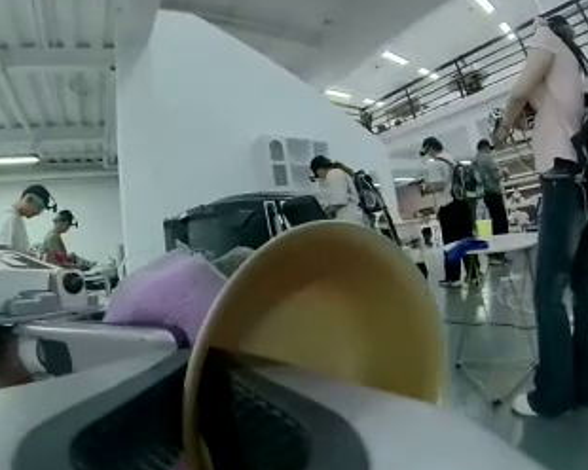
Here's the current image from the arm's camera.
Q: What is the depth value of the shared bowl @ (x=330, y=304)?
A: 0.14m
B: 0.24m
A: A
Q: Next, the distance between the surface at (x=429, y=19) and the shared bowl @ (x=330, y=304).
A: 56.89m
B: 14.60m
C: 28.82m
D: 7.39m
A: D
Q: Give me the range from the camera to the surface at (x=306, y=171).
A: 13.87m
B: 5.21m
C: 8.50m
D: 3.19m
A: D
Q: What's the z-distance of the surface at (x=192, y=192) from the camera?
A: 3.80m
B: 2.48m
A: B
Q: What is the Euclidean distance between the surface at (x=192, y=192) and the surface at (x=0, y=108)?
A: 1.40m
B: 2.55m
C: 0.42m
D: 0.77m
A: B
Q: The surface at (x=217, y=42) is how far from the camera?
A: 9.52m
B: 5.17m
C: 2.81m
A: C
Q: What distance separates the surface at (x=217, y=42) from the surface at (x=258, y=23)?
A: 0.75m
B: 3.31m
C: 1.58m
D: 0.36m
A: B
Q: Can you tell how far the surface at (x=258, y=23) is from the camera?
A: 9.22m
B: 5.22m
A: B
